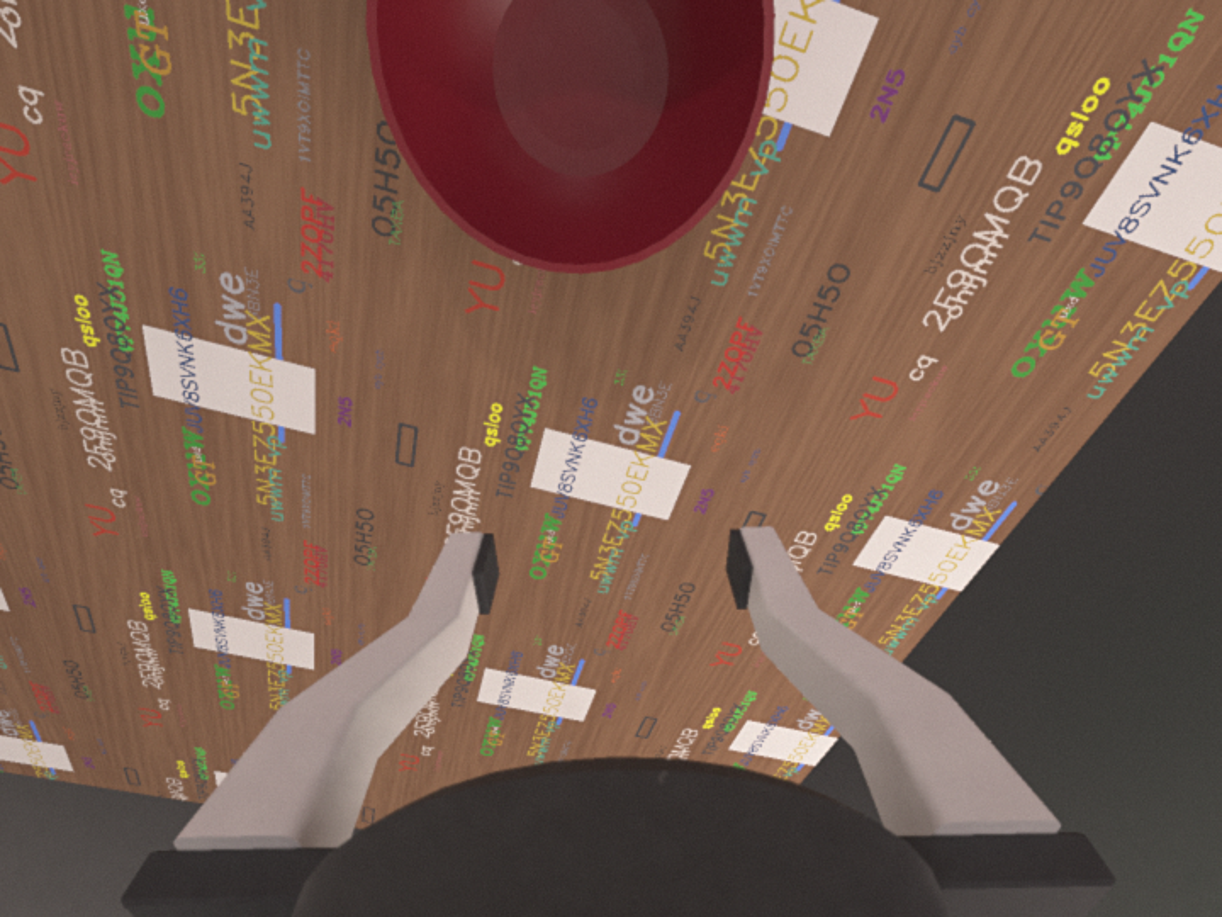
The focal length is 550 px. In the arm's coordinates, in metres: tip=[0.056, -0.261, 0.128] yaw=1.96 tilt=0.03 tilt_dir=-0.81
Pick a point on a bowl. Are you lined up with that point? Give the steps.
Bowl: pixel (572, 116)
Where the gripper would land: (618, 351)
Offset right in the image ~ -0.016 m
Offset up in the image ~ 0.093 m
Image right, in the arm's axes = (cos(yaw), sin(yaw)) = (cos(1.96), sin(1.96)) = (-0.379, 0.925)
Image up, in the arm's axes = (-sin(yaw), cos(yaw)) = (-0.925, -0.379)
Move = offset right * image right + offset up * image up = -0.016 * (-0.379, 0.925) + 0.093 * (-0.925, -0.379) = (-0.080, -0.050) m
New position = tip + move = (0.056, -0.261) + (-0.080, -0.050) = (-0.024, -0.311) m
Distance to move = sqrt((-0.080)**2 + (-0.050)**2) = 0.094 m
Lined up (within 0.02 m)? 0.094 >= 0.02, so no
